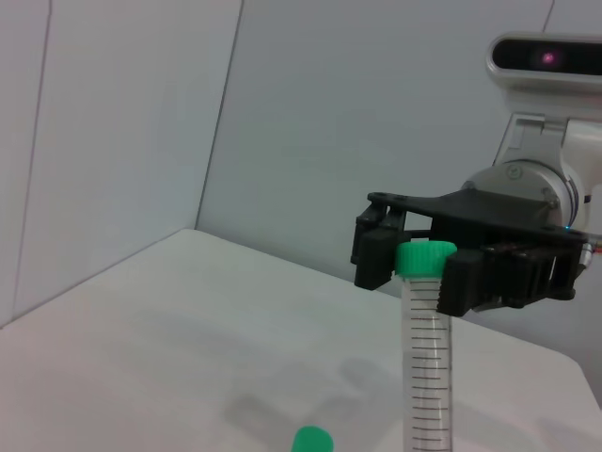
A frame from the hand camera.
The surface at <443, 154> has a depth from the camera of 79.7 cm.
The direct distance between the surface at <168, 198> and the surface at <443, 154> works out to 38.3 cm.
The nearer to the camera, of the surface at <17, 20> and the surface at <378, 160>, is the surface at <17, 20>.
The depth of the surface at <139, 121> is 63.9 cm.
Between the surface at <168, 198> and the surface at <531, 236>, the lens is nearest to the surface at <531, 236>.
The camera sees the surface at <194, 182> at a depth of 85.2 cm.
